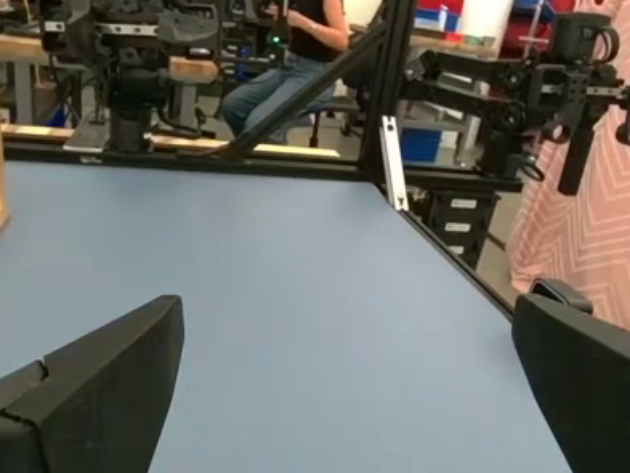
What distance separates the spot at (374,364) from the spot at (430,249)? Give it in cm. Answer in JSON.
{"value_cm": 24.4}

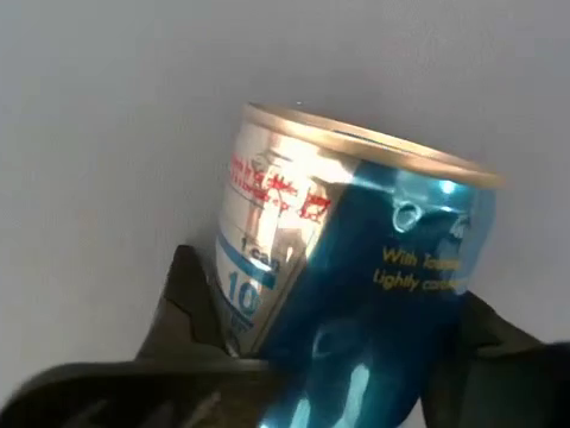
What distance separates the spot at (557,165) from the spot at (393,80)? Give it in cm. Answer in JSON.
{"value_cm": 5.1}

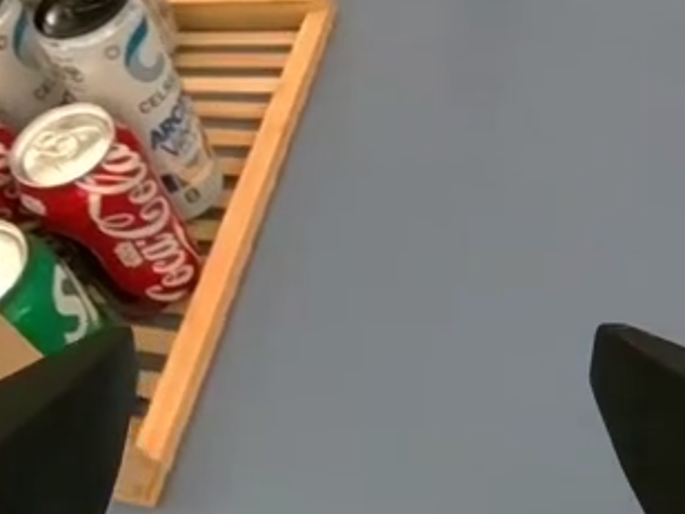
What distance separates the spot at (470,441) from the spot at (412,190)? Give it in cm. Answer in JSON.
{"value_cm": 16.1}

